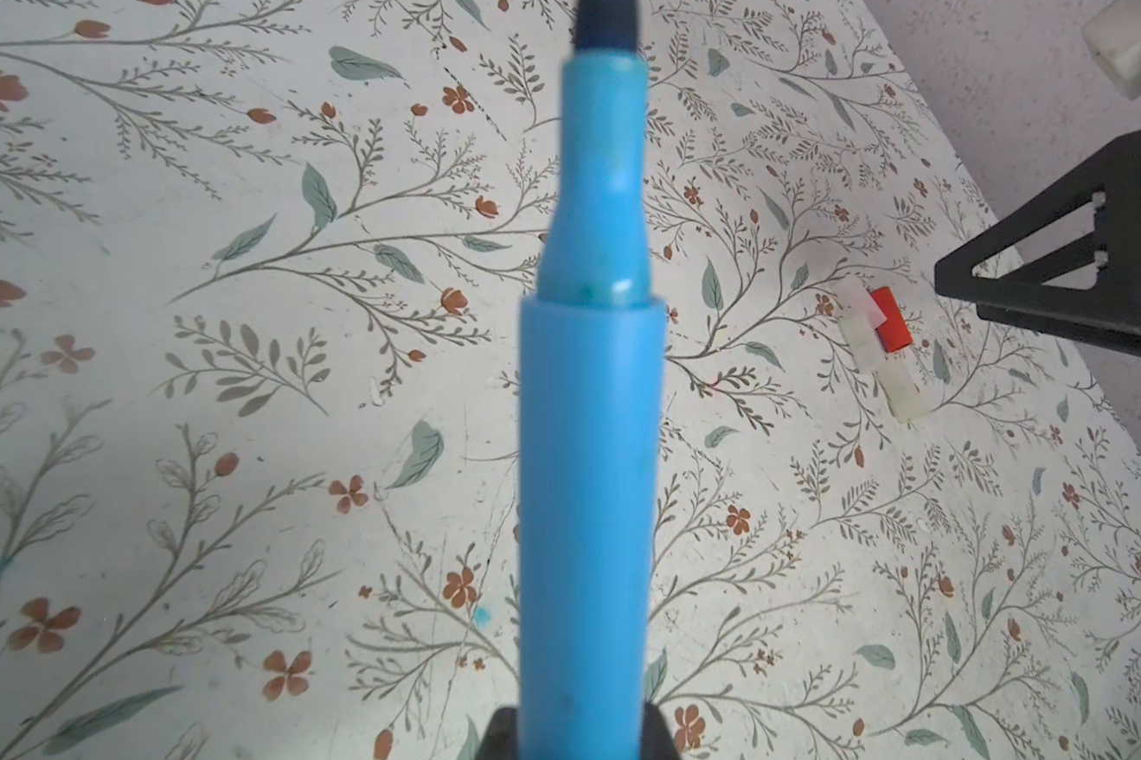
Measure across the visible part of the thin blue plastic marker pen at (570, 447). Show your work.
Real size ≈ 1.4 cm
Edges: (520, 447), (656, 449)
Size in the image = √((656 − 520)² + (449 − 447)²) = 136 px
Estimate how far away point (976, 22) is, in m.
0.56
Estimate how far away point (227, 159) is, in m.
0.23
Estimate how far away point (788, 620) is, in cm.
26.7
